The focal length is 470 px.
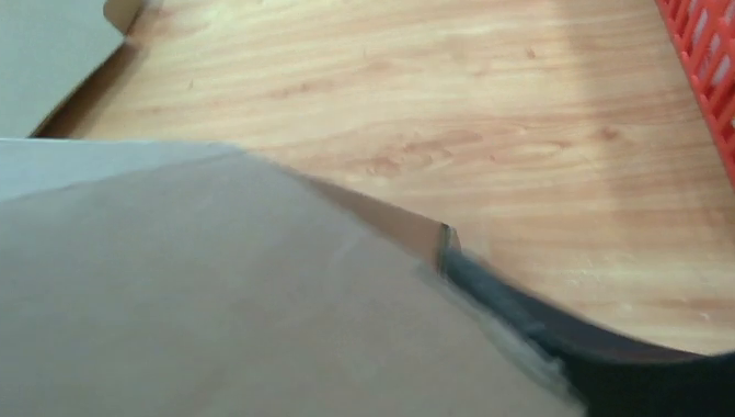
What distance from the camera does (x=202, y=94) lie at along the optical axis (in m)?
0.410

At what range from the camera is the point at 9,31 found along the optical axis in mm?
519

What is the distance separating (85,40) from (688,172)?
0.549m

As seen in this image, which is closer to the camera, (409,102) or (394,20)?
(409,102)

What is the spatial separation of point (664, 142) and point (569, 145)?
0.055 m

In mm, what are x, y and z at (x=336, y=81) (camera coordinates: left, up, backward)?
(25, 103, -381)

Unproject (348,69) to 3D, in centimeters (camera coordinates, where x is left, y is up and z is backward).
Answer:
(1.6, 11.4, -38.4)

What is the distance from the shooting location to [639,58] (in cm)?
33.0

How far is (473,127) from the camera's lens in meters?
0.336

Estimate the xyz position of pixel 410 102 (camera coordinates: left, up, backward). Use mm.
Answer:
(-32, 80, -357)

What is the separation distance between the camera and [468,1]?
384 millimetres

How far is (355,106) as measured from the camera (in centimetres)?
36.6

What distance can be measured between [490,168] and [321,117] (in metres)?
0.136

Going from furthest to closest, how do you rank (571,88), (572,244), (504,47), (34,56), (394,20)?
(34,56)
(394,20)
(504,47)
(571,88)
(572,244)

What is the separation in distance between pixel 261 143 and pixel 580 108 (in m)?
0.234

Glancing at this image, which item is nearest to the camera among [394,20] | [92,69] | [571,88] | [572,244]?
[572,244]

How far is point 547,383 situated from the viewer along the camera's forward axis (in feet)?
0.312

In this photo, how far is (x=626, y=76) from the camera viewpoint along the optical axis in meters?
0.326

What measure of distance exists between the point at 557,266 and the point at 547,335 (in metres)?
0.206

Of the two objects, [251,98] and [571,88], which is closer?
[571,88]

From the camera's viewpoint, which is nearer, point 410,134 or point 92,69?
point 410,134

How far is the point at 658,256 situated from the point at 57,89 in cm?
53.4

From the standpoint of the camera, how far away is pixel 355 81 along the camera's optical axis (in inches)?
14.81
